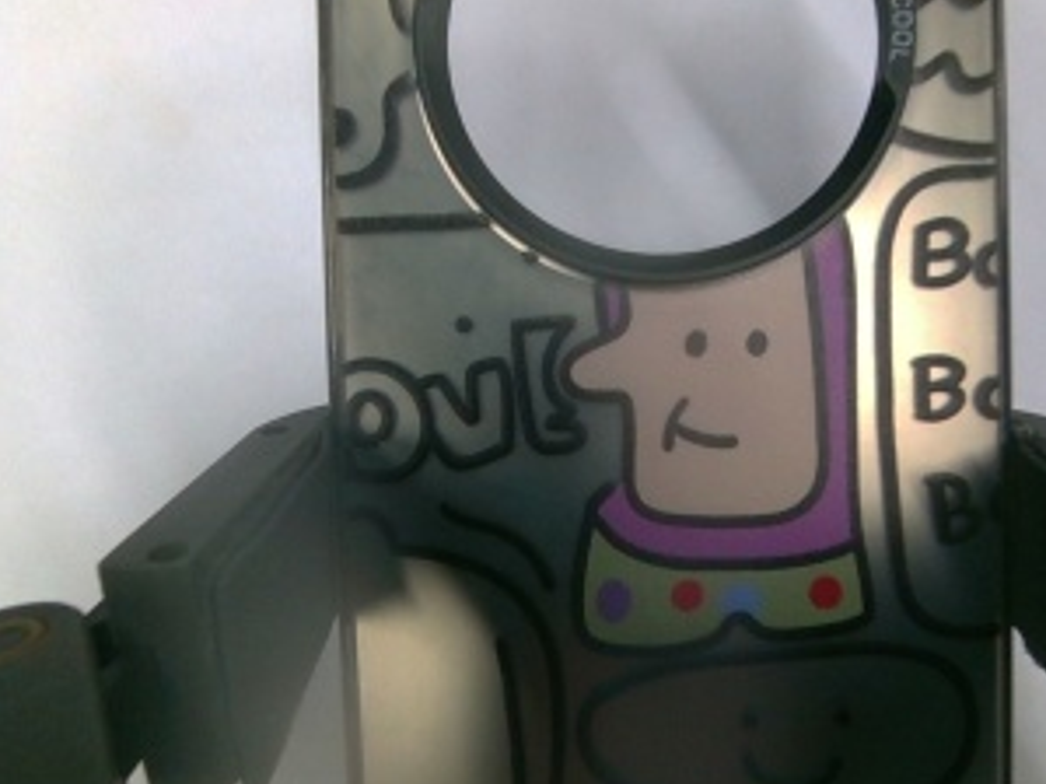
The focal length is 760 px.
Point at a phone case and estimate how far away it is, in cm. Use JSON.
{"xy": [669, 236], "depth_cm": 12.5}
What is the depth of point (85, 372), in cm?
12.9
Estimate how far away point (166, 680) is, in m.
0.061
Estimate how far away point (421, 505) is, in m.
0.077
